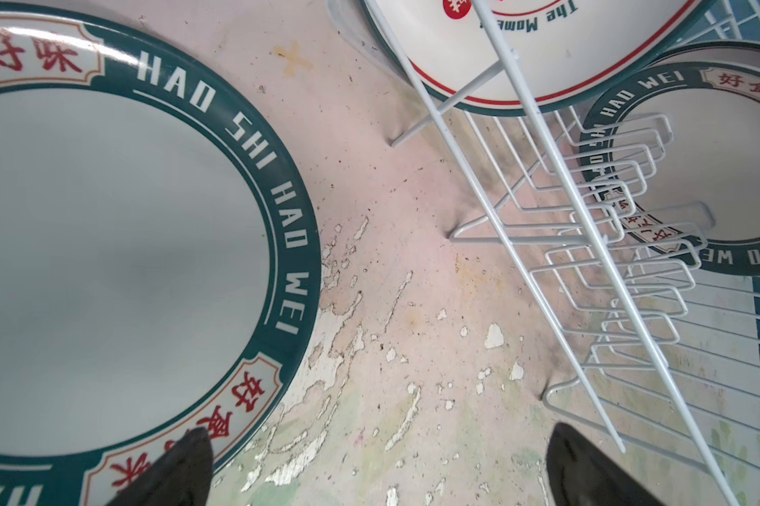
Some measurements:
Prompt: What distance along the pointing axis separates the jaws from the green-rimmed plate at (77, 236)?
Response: Around 7.5 cm

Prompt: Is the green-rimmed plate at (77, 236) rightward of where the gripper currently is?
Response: No

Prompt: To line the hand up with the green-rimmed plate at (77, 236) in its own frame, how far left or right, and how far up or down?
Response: 12.9 cm to the left, 2.4 cm up

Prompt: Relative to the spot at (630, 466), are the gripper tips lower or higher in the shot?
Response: Higher

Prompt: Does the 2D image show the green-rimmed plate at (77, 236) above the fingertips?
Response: Yes

